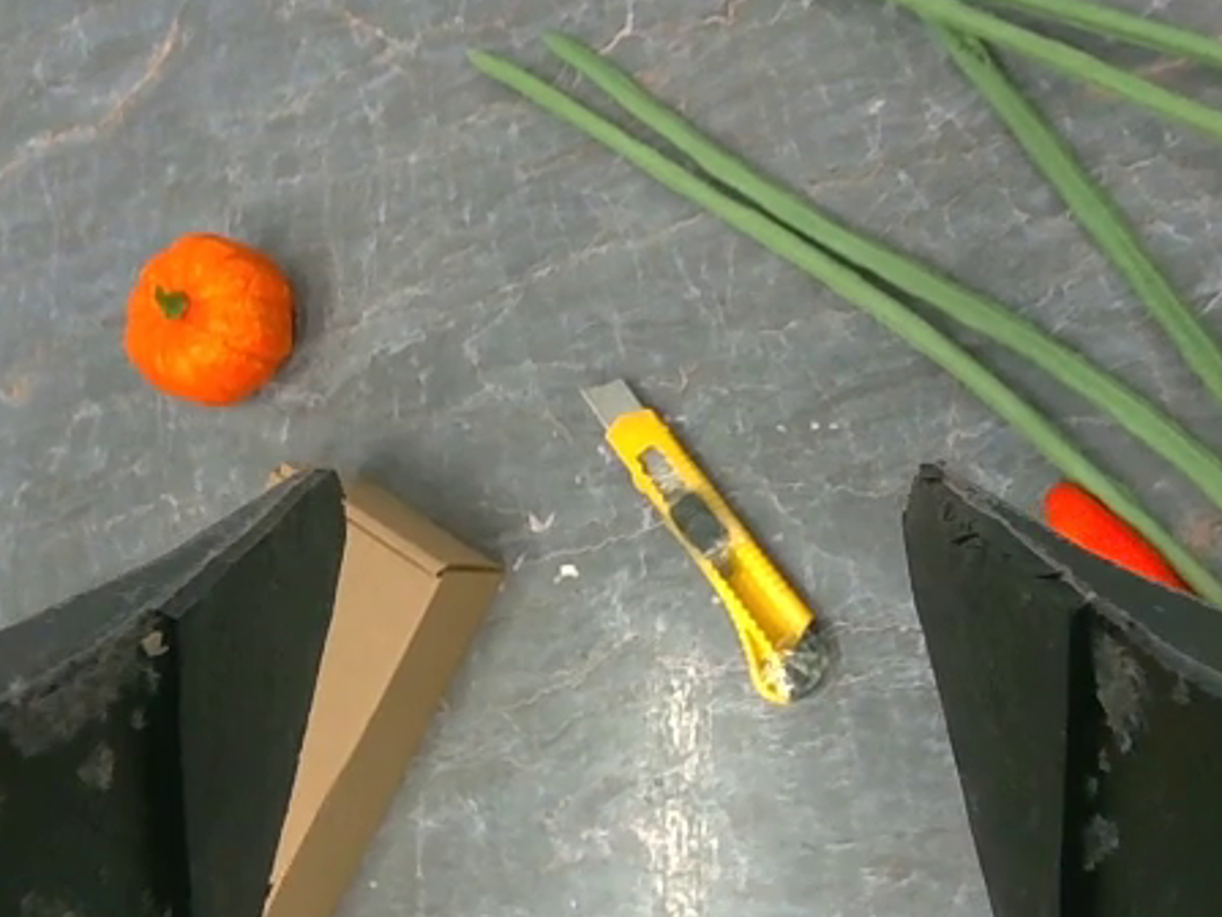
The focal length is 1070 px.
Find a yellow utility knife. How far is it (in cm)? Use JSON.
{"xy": [789, 656], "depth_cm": 39.0}
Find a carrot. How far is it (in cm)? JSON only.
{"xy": [1081, 514], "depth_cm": 35.6}
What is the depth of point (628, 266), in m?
0.456
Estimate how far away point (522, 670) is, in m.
0.437
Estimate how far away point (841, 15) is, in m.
0.443
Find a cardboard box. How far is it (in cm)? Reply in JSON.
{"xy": [413, 588], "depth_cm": 40.6}
